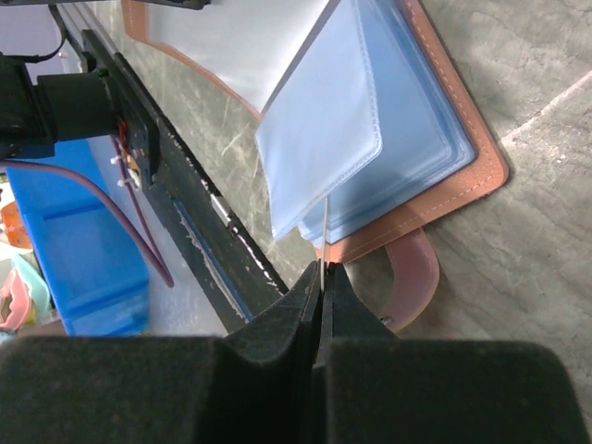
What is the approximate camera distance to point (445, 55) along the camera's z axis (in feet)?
0.376

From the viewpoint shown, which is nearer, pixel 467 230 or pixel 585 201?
pixel 585 201

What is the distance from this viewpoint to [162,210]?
16.81 inches

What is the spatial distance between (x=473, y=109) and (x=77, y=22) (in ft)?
1.761

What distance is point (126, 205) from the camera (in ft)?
1.873

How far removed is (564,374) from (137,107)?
0.405 metres

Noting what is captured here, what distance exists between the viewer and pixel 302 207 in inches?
6.46

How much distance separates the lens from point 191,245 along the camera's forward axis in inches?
14.60

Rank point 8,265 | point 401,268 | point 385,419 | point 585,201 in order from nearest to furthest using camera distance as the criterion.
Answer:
point 385,419, point 585,201, point 401,268, point 8,265

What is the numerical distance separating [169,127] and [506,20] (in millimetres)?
300

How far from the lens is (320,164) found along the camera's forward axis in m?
0.148

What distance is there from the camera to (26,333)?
9.061 ft

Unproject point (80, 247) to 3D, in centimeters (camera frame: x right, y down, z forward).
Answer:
(-29.5, 3.5, 59.0)

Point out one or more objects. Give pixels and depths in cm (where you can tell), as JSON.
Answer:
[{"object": "open card holder", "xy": [477, 157], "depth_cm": 11.3}, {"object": "raised clear sleeve", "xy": [322, 120]}]

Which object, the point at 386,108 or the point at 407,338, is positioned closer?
the point at 386,108

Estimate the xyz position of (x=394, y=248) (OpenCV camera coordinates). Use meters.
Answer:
(0.038, 0.010, 0.152)

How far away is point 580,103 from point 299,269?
16.6 cm

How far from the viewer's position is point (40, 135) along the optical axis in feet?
1.264
